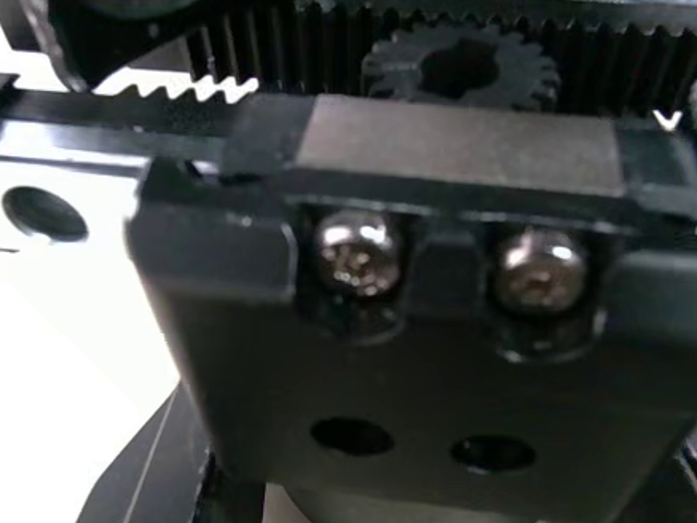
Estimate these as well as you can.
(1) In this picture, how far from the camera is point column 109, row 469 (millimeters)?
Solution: 64 millimeters.
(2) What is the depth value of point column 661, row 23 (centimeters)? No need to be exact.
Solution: 6 centimeters.
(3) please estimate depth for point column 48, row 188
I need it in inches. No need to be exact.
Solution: 2 inches.
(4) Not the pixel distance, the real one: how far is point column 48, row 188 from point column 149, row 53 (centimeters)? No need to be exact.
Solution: 2 centimeters.
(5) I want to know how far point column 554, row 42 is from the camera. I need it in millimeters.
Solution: 61 millimeters.
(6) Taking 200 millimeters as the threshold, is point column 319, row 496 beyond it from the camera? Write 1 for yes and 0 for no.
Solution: 0
